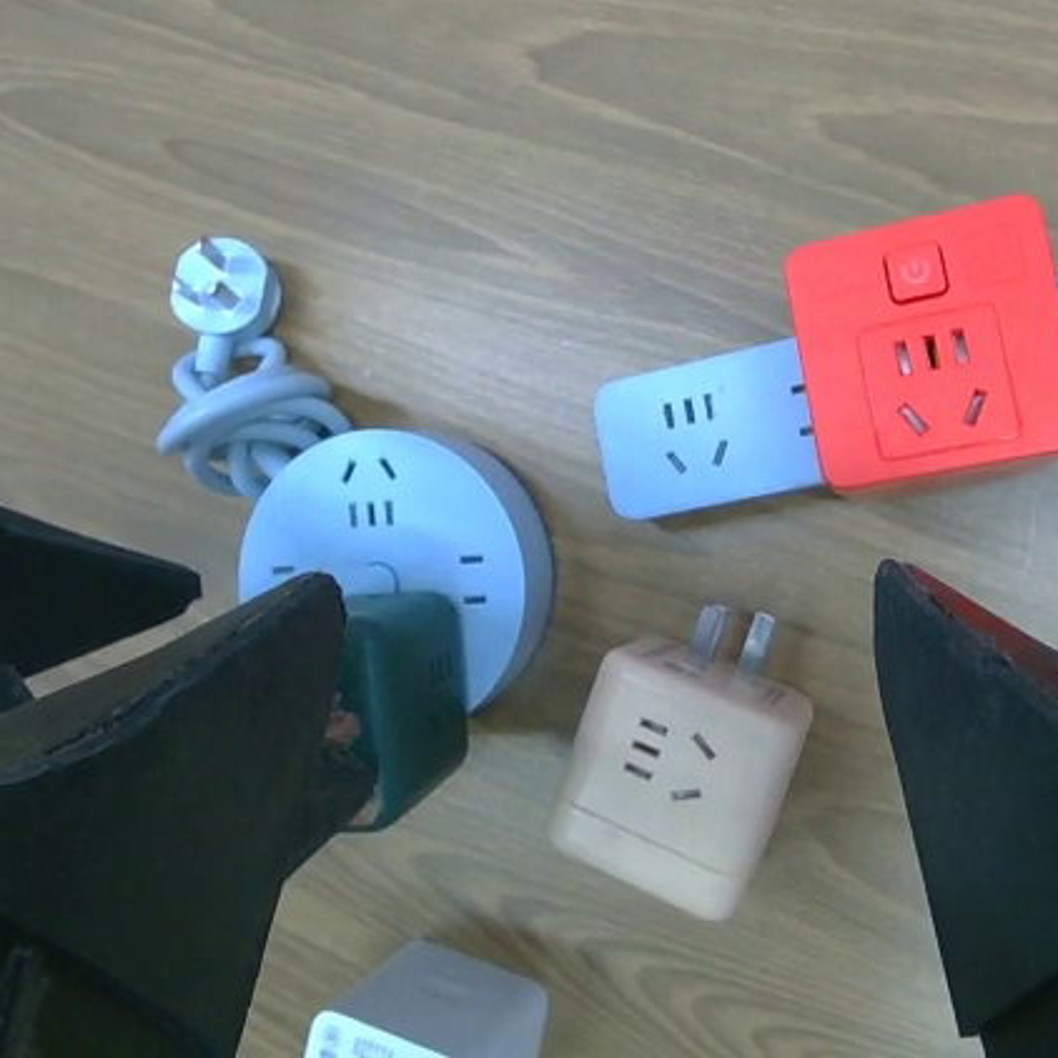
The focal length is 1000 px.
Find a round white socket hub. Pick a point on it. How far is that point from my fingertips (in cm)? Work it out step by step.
Where the fingertips would meet: at (604, 592), depth ≈ 14.9 cm
Round white socket hub: at (392, 512), depth ≈ 32.0 cm
Forward = object depth - fingertip depth = 32.0 - 14.9 = 17.1 cm
Right of the fingertips ≈ -7.4 cm
Down from the fingertips ≈ -0.4 cm
Total distance = √(forward² + right² + down²) = √(17.1² + (-7.4)² + (-0.4)²) = 18.6 cm
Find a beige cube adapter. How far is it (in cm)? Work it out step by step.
Location: (688, 750)
Edges: (584, 711), (787, 785)
Size in pixels = √((787 - 584)² + (785 - 711)²) = 216 px
True size ≈ 5.7 cm
Depth = focal length · true size / size in pixels = 1000 · 5.7 / 216 = 26.4 cm
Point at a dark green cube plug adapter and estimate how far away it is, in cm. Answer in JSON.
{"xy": [402, 693], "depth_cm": 26.4}
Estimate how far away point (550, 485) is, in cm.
33.8
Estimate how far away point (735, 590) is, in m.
0.318
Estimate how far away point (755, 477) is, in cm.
29.2
